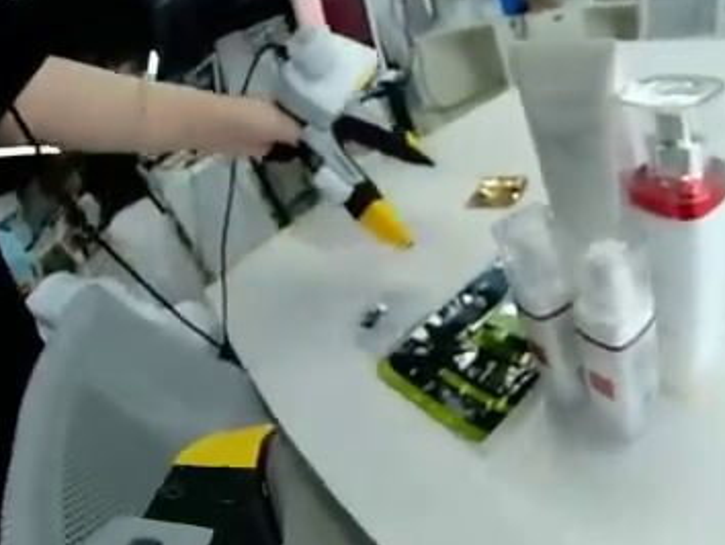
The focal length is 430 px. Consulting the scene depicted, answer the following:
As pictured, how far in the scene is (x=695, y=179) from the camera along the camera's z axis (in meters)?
0.120

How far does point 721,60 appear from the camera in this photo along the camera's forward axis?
546 mm

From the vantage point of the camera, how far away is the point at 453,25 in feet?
9.783

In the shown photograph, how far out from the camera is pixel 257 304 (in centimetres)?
50.5

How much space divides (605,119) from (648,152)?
0.022 metres

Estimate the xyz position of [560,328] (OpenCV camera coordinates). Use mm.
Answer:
(86, 26, 175)

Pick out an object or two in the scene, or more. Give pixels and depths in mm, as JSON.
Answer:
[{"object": "sachet pack", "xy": [457, 365], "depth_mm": 284}]

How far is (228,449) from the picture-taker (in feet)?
0.340

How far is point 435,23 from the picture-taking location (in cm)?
317.3

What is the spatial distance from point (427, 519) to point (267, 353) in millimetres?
244

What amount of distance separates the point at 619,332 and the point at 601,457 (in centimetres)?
9.0

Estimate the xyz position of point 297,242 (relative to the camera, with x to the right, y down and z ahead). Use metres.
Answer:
(-0.092, -0.040, 0.607)

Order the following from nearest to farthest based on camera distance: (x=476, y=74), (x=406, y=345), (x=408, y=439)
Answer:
(x=408, y=439) → (x=406, y=345) → (x=476, y=74)

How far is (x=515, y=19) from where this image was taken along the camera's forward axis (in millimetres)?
2395

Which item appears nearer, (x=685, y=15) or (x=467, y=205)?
(x=467, y=205)

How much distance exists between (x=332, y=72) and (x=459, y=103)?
3364 millimetres

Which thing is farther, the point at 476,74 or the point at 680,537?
the point at 476,74

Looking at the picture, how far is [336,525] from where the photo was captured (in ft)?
0.812
